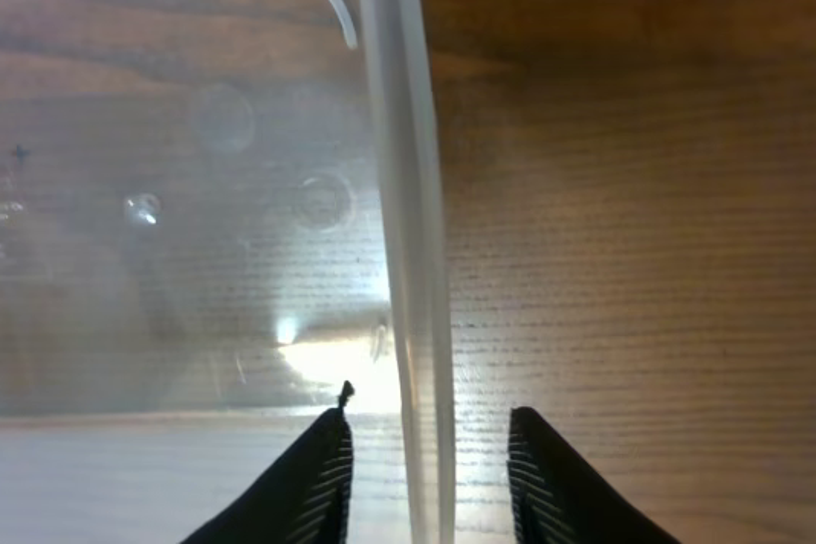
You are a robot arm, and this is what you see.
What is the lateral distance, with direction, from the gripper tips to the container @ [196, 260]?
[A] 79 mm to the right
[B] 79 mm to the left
B
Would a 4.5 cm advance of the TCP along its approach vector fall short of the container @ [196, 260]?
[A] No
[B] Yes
B
